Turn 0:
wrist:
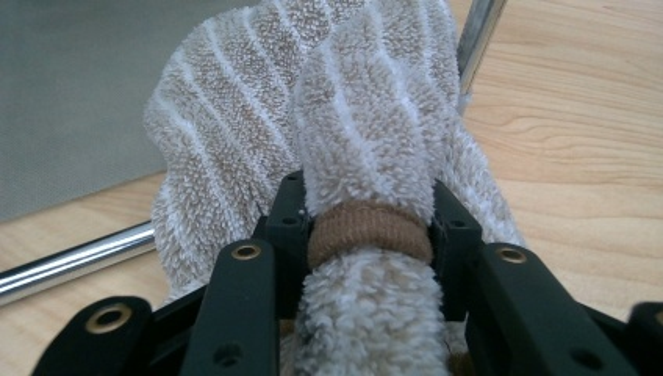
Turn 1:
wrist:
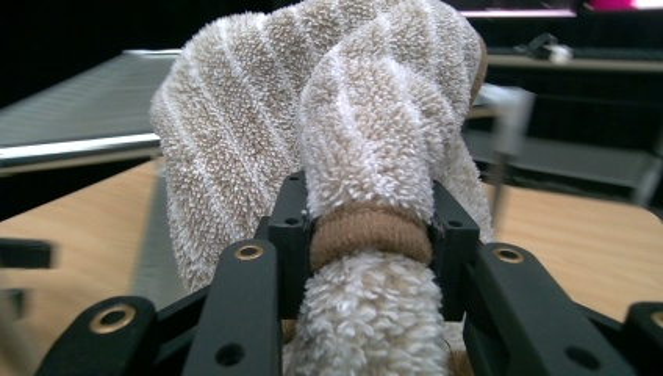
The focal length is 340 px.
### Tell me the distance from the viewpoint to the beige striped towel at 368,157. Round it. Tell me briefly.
Roughly 8 centimetres.

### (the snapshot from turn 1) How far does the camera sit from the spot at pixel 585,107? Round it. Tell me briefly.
That's 153 centimetres.

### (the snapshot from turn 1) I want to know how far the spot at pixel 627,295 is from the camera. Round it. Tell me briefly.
Looks like 32 centimetres.

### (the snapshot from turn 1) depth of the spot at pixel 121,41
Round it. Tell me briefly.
Around 121 centimetres.

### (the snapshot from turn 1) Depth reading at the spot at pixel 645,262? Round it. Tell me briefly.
Approximately 36 centimetres.

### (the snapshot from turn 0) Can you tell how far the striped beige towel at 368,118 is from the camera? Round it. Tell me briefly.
The striped beige towel at 368,118 sits about 9 centimetres away.

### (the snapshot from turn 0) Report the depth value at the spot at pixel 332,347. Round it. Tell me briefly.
It's roughly 6 centimetres from the lens.

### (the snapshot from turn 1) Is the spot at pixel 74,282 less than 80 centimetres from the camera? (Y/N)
Y

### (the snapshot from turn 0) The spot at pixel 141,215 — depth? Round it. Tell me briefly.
Close to 12 centimetres.

